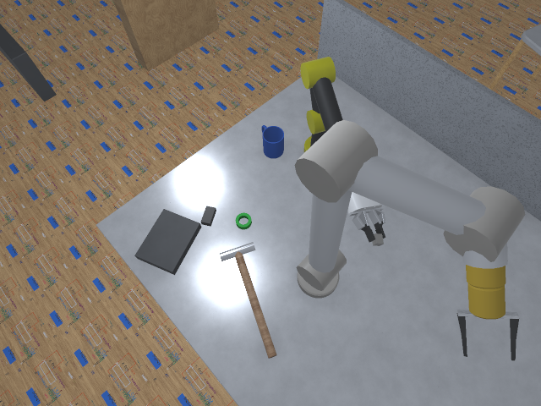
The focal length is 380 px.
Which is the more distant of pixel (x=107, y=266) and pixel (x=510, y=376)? Pixel (x=107, y=266) is the more distant one.
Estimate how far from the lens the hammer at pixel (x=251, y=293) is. Roughly 1.110 metres from the viewpoint.
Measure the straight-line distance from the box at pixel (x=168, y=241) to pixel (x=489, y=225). 0.880 metres
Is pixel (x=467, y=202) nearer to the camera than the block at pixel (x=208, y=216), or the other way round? Pixel (x=467, y=202) is closest.
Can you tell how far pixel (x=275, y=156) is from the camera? The depth is 1.350 metres.
